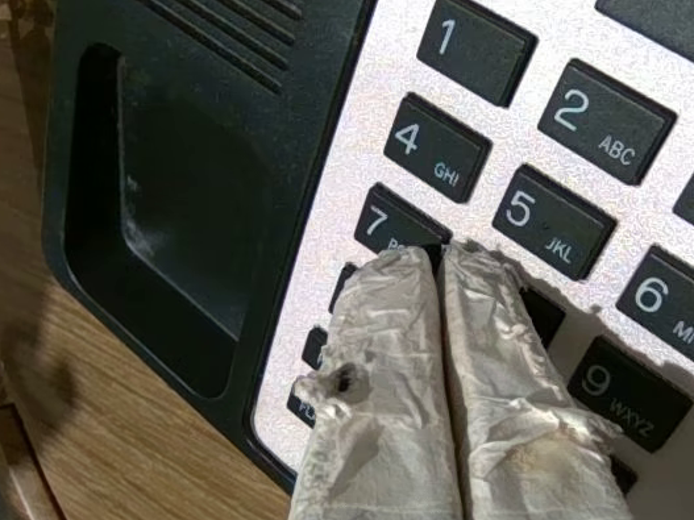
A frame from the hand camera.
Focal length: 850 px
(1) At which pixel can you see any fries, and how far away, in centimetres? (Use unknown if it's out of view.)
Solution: unknown
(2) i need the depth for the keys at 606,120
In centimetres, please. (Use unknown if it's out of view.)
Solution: 10.5
